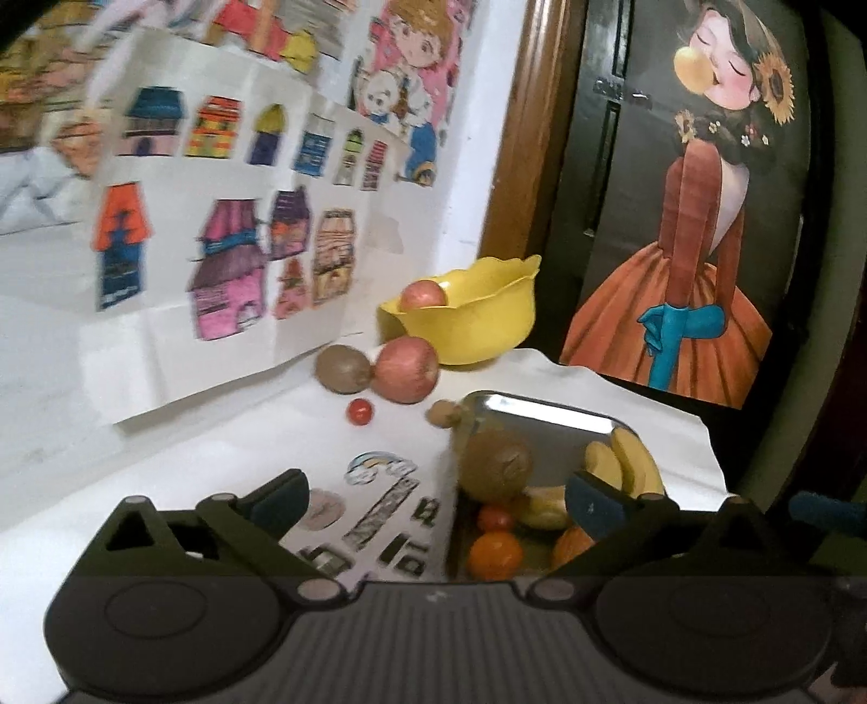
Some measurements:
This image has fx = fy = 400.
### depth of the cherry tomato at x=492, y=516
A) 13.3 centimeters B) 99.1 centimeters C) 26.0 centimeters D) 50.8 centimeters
C

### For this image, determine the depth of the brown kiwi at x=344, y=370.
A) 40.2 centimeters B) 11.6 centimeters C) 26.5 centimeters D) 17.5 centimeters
A

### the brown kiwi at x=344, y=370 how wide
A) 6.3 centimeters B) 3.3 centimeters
A

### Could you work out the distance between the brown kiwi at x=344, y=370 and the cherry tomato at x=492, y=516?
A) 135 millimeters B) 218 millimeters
B

